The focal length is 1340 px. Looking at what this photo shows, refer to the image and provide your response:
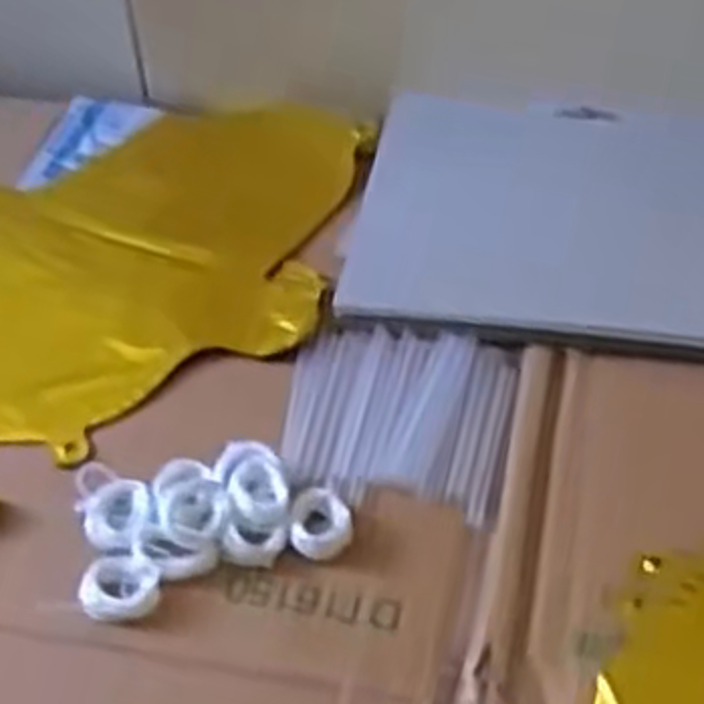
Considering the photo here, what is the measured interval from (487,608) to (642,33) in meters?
0.38

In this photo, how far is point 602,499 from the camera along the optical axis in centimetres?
50.6

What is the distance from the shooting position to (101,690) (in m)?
0.46

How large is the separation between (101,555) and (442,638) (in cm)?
12.8

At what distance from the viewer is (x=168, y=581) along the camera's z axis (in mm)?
479

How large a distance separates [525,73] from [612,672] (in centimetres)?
38.5

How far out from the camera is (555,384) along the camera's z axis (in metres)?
0.55

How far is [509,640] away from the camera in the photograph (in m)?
0.46

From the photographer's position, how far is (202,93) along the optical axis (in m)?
0.70

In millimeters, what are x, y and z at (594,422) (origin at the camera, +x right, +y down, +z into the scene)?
(95, 28, 534)

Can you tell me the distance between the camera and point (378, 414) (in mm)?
539

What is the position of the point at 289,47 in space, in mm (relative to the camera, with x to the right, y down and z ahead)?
(-34, -161, 712)

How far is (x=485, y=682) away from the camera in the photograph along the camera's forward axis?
0.45m

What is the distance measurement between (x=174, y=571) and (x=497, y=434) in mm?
140

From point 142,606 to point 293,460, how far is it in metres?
0.08

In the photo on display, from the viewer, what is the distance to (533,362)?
560mm

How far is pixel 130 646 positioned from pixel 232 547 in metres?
0.05

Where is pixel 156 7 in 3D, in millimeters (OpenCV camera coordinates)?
(-100, -175, 678)
